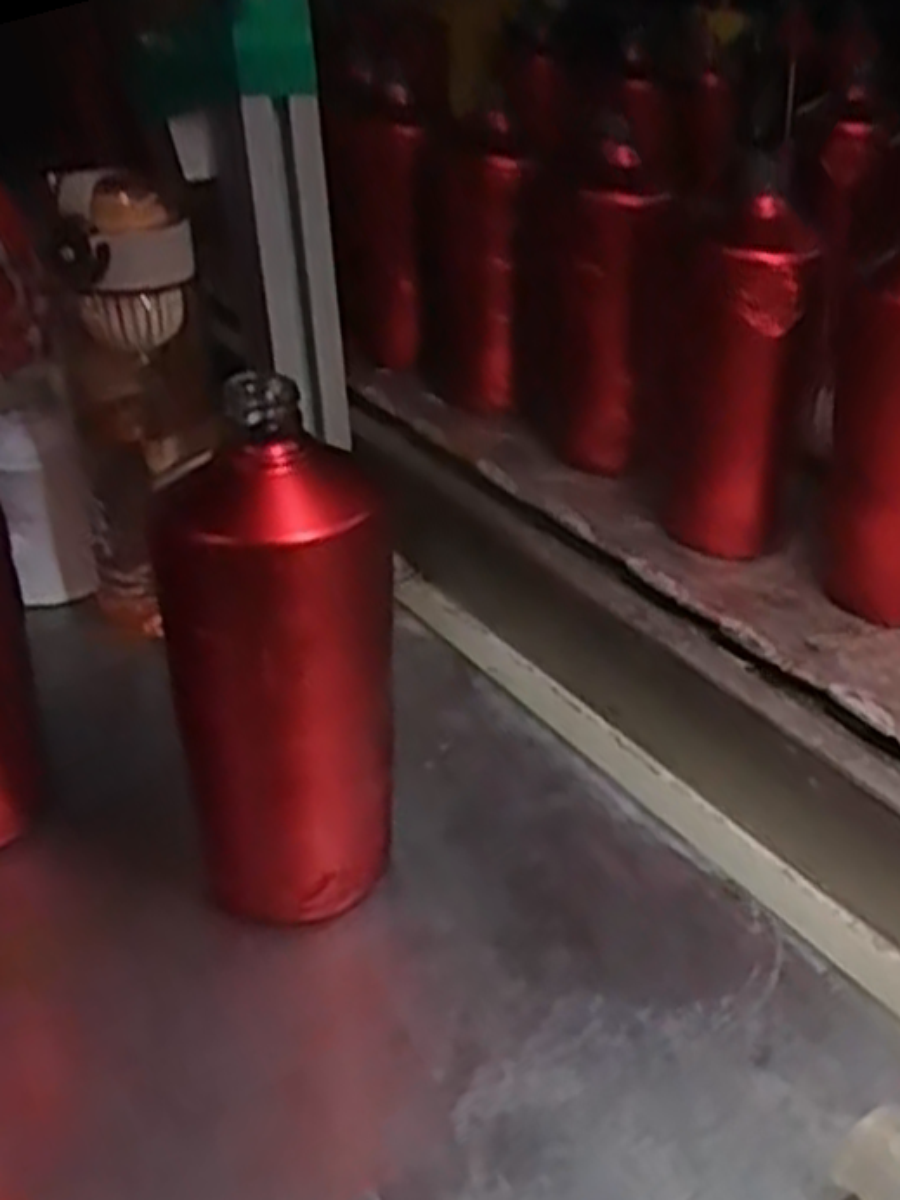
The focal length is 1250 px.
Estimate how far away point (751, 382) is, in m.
0.677
